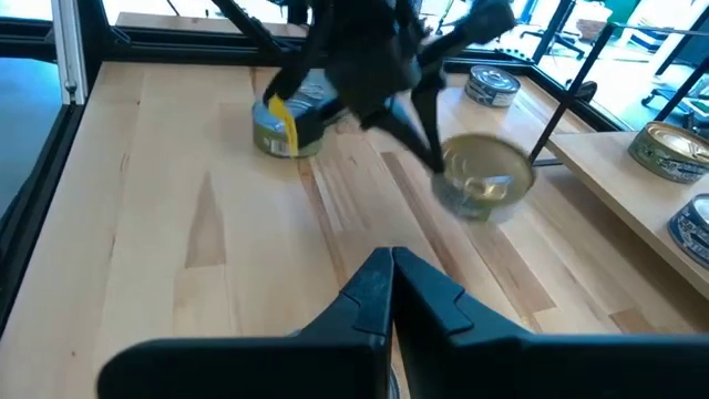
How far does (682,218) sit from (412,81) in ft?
0.994

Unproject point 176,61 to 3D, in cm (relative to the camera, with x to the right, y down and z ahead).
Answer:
(-25.8, -19.3, 49.9)

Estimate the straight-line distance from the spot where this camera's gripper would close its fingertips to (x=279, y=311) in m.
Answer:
0.183

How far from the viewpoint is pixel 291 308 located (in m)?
0.269

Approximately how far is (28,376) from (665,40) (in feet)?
15.520

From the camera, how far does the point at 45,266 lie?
0.256 metres

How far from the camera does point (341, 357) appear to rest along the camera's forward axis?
0.114ft

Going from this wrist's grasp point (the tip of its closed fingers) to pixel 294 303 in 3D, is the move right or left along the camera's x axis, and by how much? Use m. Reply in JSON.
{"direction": "left", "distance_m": 0.062}

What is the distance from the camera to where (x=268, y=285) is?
279 mm

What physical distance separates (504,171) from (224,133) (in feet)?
0.982

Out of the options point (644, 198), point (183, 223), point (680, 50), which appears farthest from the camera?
point (680, 50)

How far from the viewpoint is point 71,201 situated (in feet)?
0.989

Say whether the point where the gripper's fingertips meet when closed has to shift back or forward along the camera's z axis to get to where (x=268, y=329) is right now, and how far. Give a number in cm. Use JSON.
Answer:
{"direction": "forward", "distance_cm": 14.5}

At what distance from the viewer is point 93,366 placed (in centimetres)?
21.7

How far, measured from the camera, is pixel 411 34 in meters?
0.223

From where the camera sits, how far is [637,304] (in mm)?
336

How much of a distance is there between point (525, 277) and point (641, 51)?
15.280 feet

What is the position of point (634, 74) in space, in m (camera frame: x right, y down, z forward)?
(2.671, -1.229, 3.498)

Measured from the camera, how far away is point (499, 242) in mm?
363

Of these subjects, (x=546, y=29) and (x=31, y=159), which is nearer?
(x=31, y=159)

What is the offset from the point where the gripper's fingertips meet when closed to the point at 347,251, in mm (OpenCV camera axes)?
(-23, 26, 209)

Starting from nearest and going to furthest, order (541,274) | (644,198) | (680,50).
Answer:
1. (541,274)
2. (644,198)
3. (680,50)

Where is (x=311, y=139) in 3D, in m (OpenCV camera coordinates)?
(-0.040, -0.049, 0.287)

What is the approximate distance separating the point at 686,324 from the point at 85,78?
0.671 m

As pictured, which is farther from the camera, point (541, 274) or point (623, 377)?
point (541, 274)

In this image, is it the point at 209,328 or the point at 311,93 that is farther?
the point at 311,93

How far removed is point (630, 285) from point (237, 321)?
367mm
